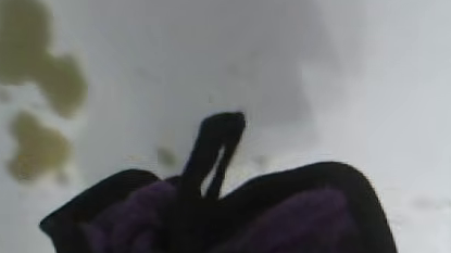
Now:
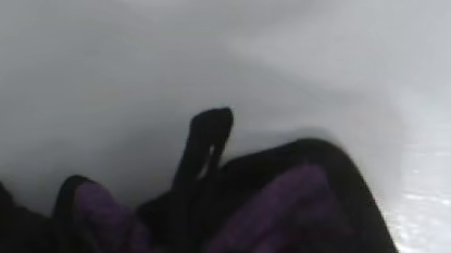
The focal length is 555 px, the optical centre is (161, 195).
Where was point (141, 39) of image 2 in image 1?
out of view
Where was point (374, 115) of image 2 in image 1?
[349, 26]
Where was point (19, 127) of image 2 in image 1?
[100, 41]
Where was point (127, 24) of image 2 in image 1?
out of view
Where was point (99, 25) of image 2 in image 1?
out of view
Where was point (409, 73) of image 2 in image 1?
out of view
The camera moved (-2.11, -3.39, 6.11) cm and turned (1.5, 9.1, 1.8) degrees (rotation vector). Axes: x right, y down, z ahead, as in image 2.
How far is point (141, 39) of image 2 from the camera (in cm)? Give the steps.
Match in image 1: out of view, so can't triangulate
Estimated depth ≈ 13.7 cm
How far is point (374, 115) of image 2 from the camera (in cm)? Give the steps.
Match in image 1: (349, 26)
Lens distortion: small
Without the rotation = (349, 26) rotated by (-1.5, -9.1, -1.8) degrees = (249, 44)
Disparity in x = 249 − 374 = -125 px
Pixels from centre = 249 − 161 = 88 px
Depth = (focal length × move right − pixels from centre × move ahead) / disparity = (555 × (-2.11) − 88 × 6.11) / (-125) = (-1171.05 − 537.68) / (-125) = -1708.73 / (-125) = 13.7 cm
